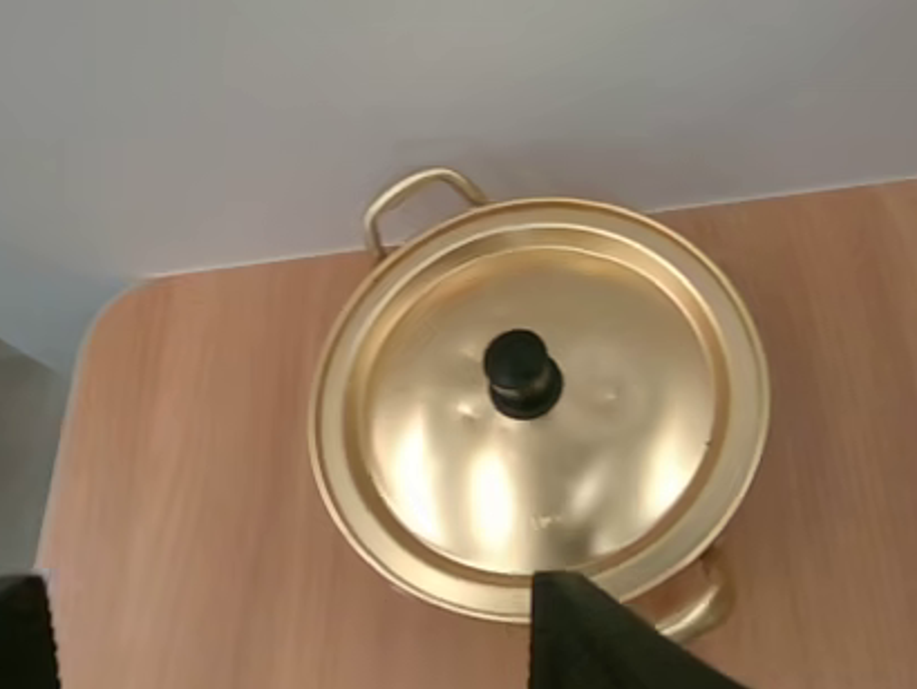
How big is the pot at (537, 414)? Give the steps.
Physical size ≈ 17.0 cm
Opposite edges: (321, 361), (760, 459)
Size in the image = √((760 - 321)² + (459 - 361)²) = 450 px
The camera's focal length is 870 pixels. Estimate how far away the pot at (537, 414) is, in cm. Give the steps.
Distance from the camera = focal length · physical size / size in the image = 870 · 17.0 / 450 = 32.9 cm
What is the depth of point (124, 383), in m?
0.491
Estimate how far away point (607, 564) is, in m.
0.290
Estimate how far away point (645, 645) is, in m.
0.090
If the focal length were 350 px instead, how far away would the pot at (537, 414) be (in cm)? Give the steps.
Distance from the camera = focal length · physical size / size in the image = 350 · 17.0 / 450 = 13.2 cm
